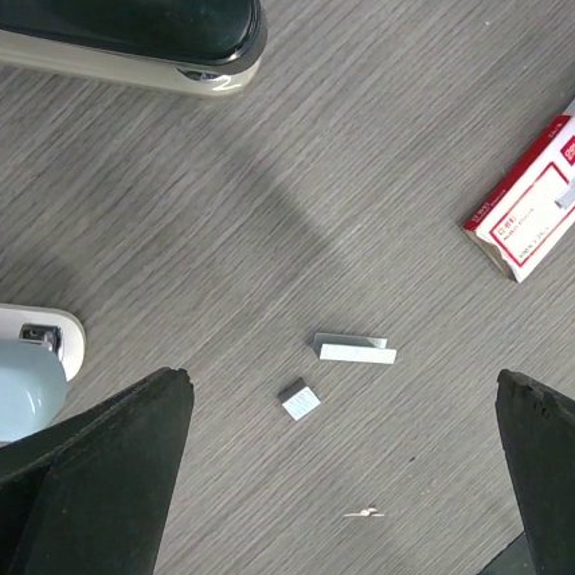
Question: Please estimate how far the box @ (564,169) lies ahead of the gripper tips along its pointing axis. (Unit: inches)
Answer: Looks like 4.7 in.

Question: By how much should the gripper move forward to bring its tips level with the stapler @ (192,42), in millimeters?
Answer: Around 57 mm to go.

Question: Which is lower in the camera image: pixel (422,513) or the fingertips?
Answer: In the camera image, pixel (422,513) appears lower than the fingertips.

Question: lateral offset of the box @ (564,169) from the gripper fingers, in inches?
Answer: Looks like 3.9 in to the right.

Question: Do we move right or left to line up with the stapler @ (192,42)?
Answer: Left, as far as I can tell.

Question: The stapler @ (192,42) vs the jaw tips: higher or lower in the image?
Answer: In the image, the stapler @ (192,42) appears higher than the jaw tips.

